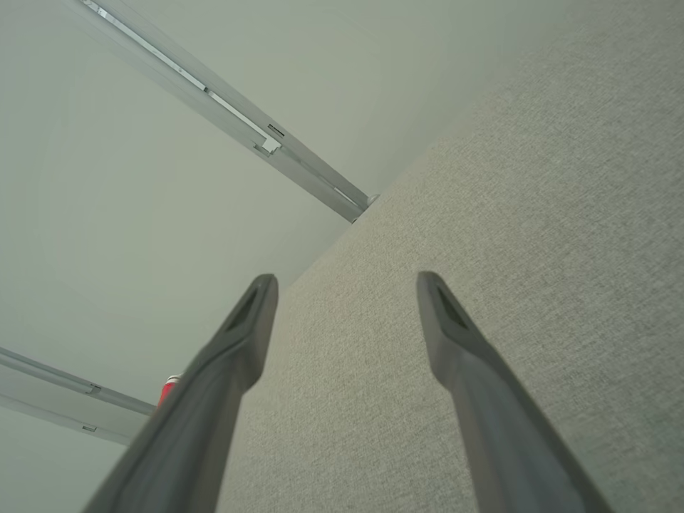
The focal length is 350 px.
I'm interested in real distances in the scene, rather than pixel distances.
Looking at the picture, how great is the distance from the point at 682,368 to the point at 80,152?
805 mm

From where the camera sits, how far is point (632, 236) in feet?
0.556

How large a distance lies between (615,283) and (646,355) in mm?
36

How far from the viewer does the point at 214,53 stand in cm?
55.1

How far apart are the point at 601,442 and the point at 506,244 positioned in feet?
0.392

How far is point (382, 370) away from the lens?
24.8 centimetres

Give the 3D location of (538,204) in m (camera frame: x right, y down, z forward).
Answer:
(0.124, -0.033, 0.222)

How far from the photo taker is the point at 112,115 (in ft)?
1.909

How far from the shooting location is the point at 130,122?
592 mm

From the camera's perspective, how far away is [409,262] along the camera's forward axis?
0.291 m

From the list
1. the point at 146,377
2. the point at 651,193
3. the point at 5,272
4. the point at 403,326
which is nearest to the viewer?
the point at 651,193

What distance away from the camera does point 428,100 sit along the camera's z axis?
619 mm

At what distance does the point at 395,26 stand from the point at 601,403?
0.590 metres

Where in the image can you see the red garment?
(168, 387)

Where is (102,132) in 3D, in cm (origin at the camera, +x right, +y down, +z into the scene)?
(-42.1, -21.8, 59.6)

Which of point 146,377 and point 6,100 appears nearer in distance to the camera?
point 6,100

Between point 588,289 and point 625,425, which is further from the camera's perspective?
point 588,289

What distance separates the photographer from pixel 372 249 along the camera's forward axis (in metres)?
0.353
